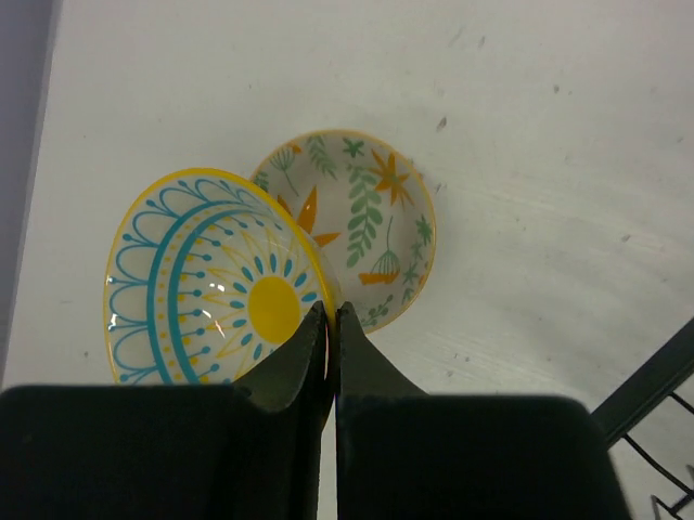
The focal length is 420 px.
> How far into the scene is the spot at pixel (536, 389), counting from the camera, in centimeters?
28.1 cm
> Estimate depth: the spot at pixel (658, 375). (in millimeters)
150 mm
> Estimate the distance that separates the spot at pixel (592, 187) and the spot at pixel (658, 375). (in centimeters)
14.6 cm
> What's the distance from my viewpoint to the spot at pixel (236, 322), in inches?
8.1 in
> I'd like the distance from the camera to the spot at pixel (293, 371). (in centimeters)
9.5 cm
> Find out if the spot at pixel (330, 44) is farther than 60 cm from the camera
no
